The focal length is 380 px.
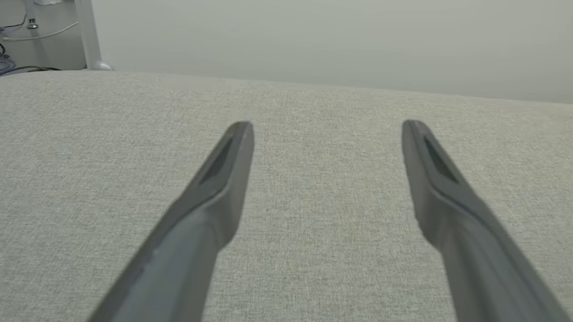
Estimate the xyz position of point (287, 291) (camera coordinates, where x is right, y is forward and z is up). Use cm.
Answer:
(0.1, 23.2, -7.6)

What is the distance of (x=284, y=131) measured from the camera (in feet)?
1.168

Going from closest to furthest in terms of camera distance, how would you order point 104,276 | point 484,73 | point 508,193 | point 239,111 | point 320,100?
point 104,276
point 508,193
point 239,111
point 320,100
point 484,73

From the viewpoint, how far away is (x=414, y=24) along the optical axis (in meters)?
0.635

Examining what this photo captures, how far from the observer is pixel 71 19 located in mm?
1548

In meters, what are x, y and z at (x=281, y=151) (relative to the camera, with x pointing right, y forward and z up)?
(-0.005, 0.330, 0.009)

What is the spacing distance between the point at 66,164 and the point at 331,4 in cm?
48.4

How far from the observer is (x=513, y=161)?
340 mm

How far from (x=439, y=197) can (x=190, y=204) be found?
0.052 m

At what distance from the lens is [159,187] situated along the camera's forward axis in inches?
11.37

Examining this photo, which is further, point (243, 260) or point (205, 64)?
point (205, 64)

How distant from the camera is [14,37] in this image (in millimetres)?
1369

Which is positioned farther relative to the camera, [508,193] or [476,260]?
[508,193]

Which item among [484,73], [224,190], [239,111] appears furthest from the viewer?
[484,73]

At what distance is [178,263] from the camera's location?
0.070m

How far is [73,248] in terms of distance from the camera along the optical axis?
246 millimetres

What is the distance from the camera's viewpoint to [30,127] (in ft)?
1.127

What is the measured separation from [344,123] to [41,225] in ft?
0.844

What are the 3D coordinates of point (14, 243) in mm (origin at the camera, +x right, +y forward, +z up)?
(-168, 247, -51)

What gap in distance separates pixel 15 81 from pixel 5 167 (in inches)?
7.20

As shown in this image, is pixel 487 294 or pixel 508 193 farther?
pixel 508 193

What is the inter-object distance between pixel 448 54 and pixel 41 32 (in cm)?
148.4

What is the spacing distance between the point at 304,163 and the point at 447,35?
1.598 feet
